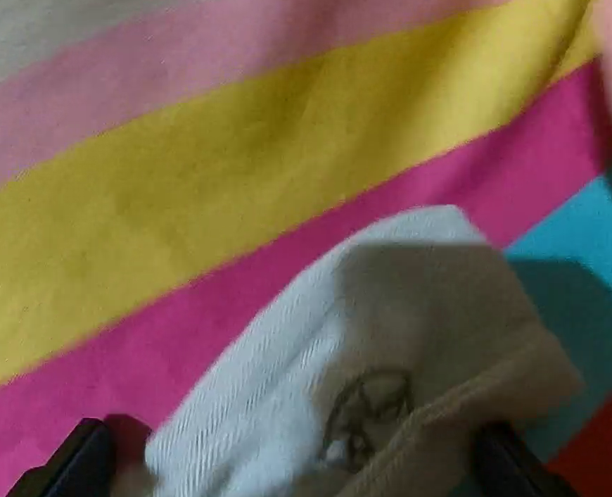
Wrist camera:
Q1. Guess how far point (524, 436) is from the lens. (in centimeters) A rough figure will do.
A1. approximately 10cm

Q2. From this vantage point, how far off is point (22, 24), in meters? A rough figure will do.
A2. approximately 0.07m

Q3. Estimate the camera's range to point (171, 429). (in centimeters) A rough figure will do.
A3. approximately 9cm

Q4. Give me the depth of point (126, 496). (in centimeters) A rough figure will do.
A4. approximately 9cm

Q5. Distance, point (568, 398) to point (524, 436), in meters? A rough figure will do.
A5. approximately 0.02m

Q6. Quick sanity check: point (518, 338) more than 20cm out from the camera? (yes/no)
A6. no

